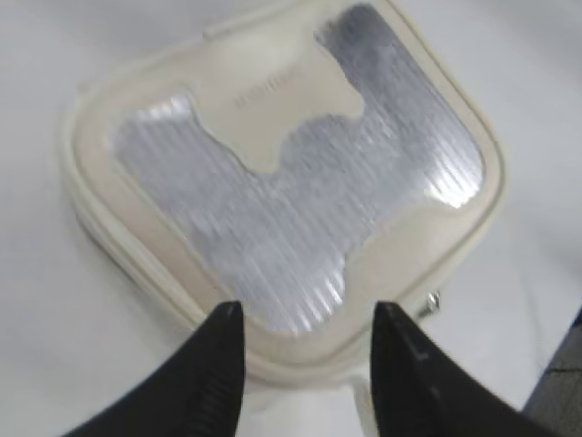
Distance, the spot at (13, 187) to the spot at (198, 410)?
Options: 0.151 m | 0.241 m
0.241 m
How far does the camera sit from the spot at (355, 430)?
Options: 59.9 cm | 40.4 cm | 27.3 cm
27.3 cm
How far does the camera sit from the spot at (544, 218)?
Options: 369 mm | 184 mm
369 mm
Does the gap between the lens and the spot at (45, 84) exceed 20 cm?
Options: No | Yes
Yes
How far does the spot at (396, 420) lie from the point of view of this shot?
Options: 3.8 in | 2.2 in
3.8 in
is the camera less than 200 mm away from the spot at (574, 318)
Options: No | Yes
No
